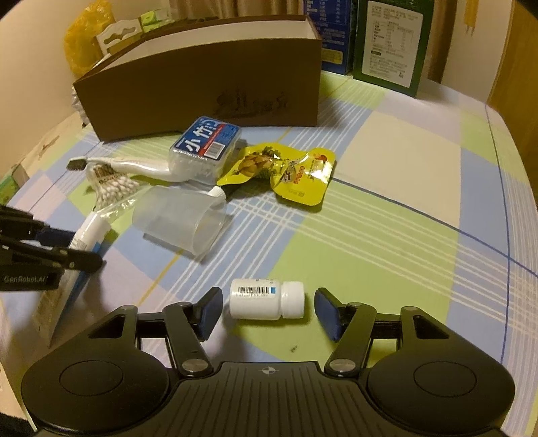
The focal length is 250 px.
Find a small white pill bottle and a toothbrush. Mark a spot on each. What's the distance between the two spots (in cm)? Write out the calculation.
Small white pill bottle: pixel (255, 299), depth: about 13.2 cm
Toothbrush: pixel (155, 169), depth: about 23.5 cm
Gap in the image plane: about 14.9 cm
Depth gap = 23.5 - 13.2 = 10.3 cm
Distance = sqrt(gap in the image plane^2 + depth gap^2) = sqrt(14.9^2 + 10.3^2) = 18.1 cm
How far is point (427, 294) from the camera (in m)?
0.164
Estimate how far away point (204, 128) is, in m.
0.242
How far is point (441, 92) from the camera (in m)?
0.370
